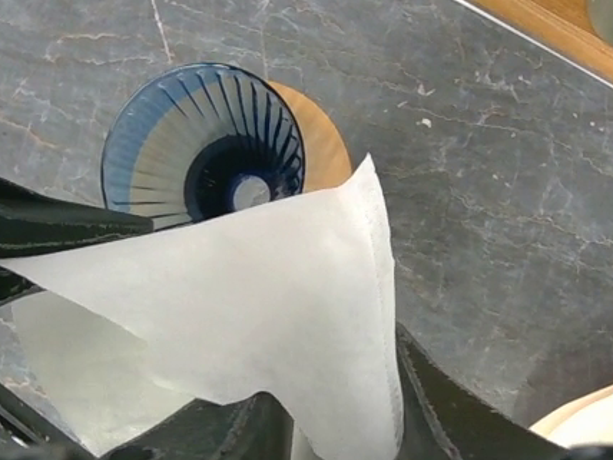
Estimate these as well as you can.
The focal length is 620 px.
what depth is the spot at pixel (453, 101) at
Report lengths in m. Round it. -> 0.46 m.
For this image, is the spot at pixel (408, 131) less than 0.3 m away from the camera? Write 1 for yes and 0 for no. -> 0
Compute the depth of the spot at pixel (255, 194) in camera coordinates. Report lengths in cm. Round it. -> Roughly 35 cm from the viewpoint.
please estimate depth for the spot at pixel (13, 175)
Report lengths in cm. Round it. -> 53 cm from the camera.
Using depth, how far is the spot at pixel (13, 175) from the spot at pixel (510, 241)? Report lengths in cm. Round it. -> About 40 cm, straight-line.
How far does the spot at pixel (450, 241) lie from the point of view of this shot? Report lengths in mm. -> Estimated at 442 mm.
